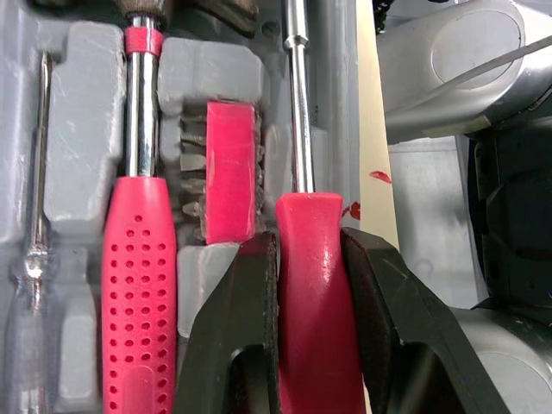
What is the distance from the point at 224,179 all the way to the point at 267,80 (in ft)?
0.12

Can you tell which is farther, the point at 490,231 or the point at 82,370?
the point at 490,231

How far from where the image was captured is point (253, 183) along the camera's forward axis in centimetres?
10.2

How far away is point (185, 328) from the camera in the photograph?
3.75 inches

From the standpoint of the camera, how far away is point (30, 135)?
0.09m

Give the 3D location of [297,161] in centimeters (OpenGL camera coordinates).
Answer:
(0.6, 1.4, -10.0)

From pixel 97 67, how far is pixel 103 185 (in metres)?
0.03

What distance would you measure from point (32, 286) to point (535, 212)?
0.27m

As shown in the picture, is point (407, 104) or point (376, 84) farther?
point (407, 104)

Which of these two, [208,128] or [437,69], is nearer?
[208,128]

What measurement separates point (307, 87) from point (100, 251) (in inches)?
3.15

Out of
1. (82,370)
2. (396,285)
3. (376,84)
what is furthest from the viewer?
(376,84)

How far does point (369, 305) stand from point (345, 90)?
69mm

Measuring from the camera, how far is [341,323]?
80mm

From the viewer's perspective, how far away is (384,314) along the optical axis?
63 mm

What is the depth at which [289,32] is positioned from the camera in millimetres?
105

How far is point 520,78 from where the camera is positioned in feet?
0.72

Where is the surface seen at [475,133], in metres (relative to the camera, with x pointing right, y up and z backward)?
(0.156, 0.060, -0.266)

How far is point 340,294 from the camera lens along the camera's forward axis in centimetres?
8.2

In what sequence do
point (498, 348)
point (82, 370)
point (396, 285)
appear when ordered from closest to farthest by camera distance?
point (396, 285)
point (82, 370)
point (498, 348)

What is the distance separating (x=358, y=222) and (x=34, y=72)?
105mm

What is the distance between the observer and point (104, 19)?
0.353 feet

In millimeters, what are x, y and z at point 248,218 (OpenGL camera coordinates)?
(-9, -3, -100)
